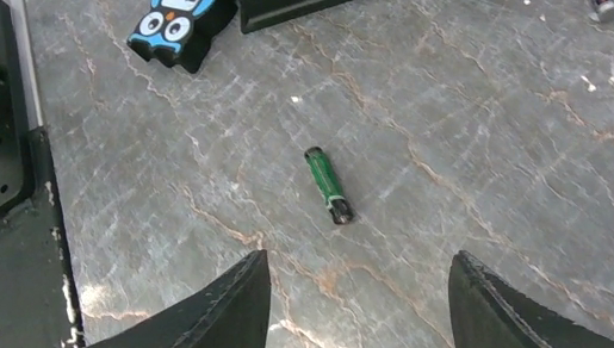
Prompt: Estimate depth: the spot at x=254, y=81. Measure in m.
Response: About 0.309 m.

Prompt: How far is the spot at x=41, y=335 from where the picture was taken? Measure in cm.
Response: About 29.6 cm.

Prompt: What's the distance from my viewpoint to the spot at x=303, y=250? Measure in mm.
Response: About 253 mm.

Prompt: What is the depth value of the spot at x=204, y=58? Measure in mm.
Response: About 334 mm.

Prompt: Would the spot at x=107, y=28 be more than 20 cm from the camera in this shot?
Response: Yes.

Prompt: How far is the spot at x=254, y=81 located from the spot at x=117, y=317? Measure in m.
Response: About 0.151 m.

